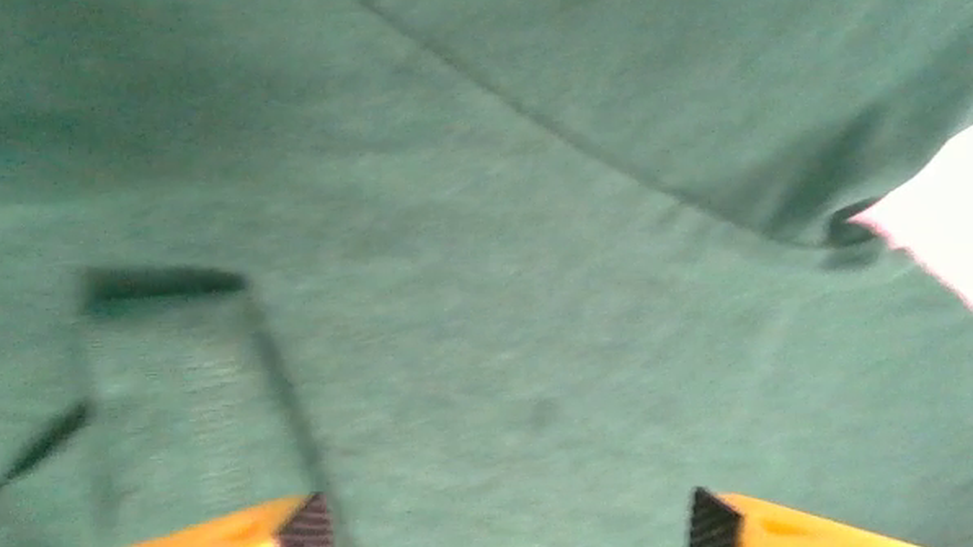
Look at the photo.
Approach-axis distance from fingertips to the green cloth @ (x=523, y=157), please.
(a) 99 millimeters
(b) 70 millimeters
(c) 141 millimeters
(b) 70 millimeters
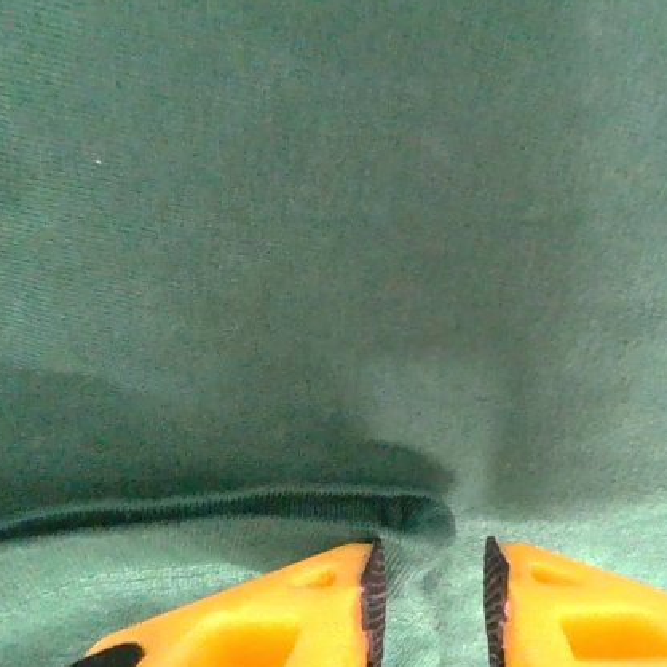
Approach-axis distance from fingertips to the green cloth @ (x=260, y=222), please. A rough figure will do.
11 millimeters
